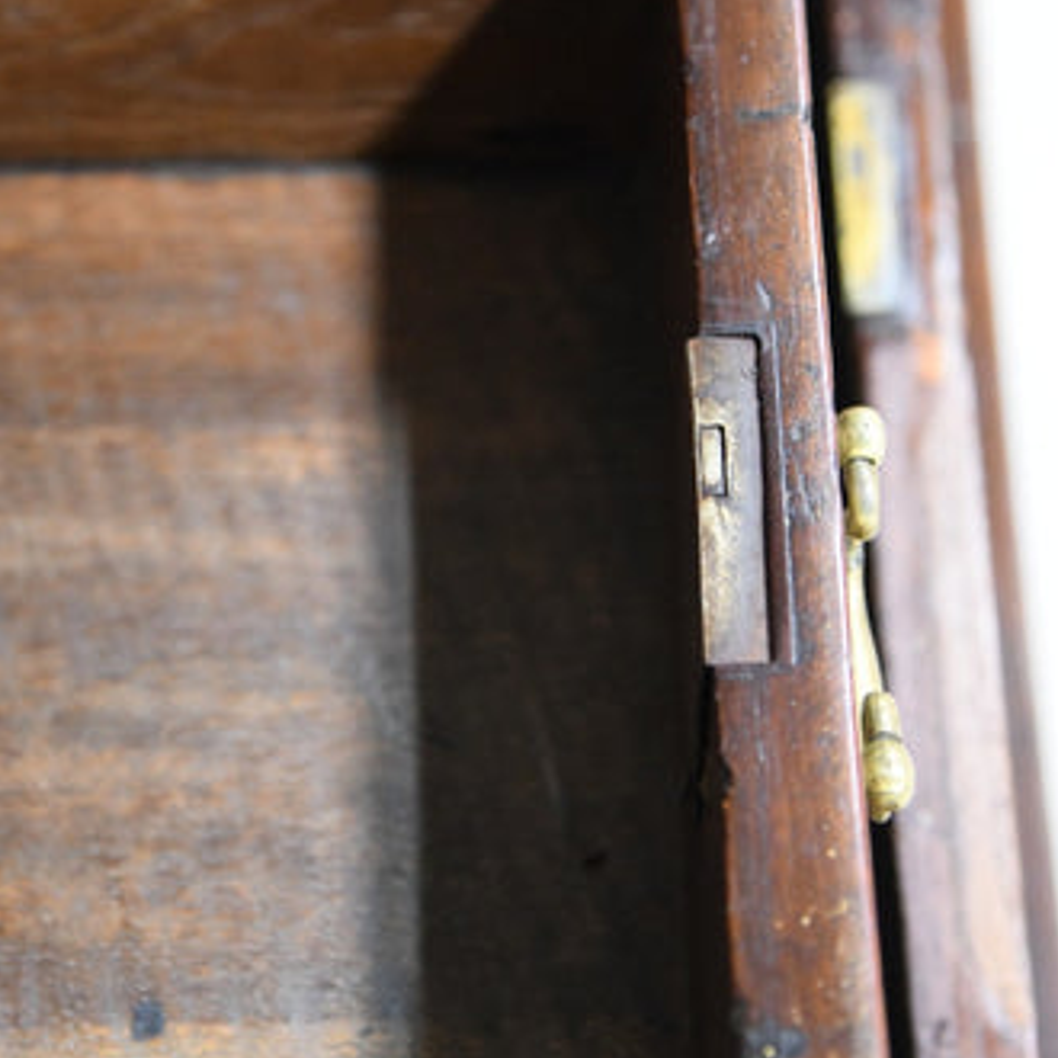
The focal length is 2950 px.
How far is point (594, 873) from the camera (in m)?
0.62
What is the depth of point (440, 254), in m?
0.67
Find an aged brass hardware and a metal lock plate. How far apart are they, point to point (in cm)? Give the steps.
Aged brass hardware: at (860, 620), depth ~ 56.6 cm
Metal lock plate: at (729, 498), depth ~ 53.2 cm
Offset in the image plane ~ 3.6 cm
Depth offset = 56.6 - 53.2 = 3.4 cm
Distance = sqrt(offset in the image plane**2 + depth offset**2) = sqrt(3.6**2 + 3.4**2) = 5.0 cm
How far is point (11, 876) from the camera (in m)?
0.61
